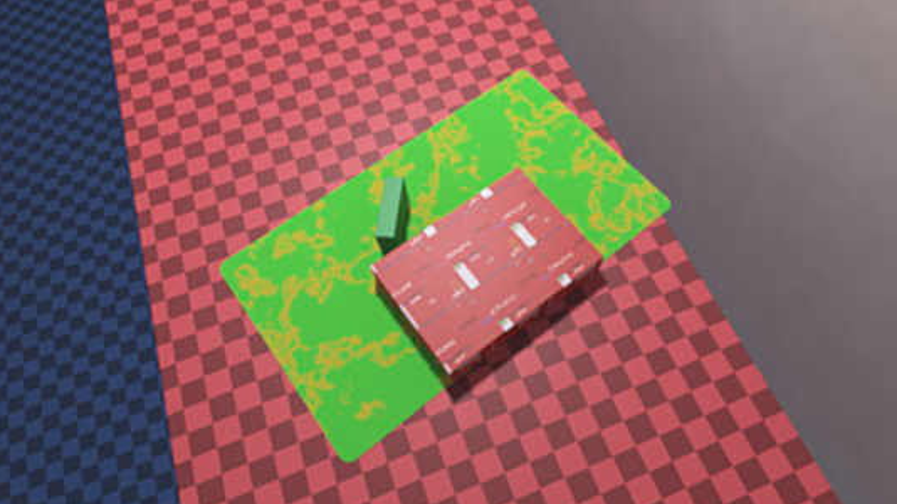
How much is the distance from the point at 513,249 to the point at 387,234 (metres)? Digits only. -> 0.127
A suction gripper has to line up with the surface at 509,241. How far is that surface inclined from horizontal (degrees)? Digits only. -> 0
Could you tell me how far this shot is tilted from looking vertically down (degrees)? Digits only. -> 25
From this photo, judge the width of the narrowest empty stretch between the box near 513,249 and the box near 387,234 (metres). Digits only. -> 0.006
